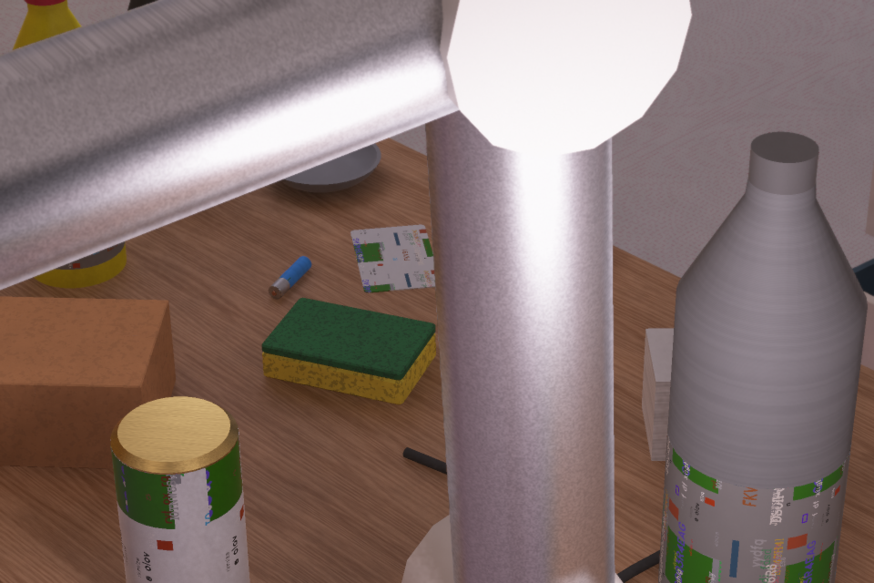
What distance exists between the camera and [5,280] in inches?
25.36

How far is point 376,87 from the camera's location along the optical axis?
67.9 centimetres

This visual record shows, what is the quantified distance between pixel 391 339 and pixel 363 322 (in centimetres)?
2.8

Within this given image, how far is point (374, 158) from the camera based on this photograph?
1.530m

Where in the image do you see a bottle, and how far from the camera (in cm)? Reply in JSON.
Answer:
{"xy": [763, 386], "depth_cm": 91.9}

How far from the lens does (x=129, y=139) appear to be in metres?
0.638

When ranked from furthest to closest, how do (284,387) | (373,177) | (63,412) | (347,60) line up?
(373,177)
(284,387)
(63,412)
(347,60)

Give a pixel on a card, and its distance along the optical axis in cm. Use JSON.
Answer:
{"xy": [394, 258], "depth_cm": 143.2}

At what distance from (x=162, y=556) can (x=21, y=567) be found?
0.133m

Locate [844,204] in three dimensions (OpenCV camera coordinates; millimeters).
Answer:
(605, -129, 3026)

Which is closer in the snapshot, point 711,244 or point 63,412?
point 711,244

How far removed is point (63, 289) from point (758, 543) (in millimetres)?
611

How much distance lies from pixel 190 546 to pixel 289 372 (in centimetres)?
26.1

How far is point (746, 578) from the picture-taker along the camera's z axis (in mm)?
977

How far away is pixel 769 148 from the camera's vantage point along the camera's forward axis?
2.963 ft

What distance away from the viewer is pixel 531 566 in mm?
840

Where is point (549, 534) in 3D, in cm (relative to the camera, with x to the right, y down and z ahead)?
(4.6, 9.9, 83.2)

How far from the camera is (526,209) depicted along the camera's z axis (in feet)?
2.452
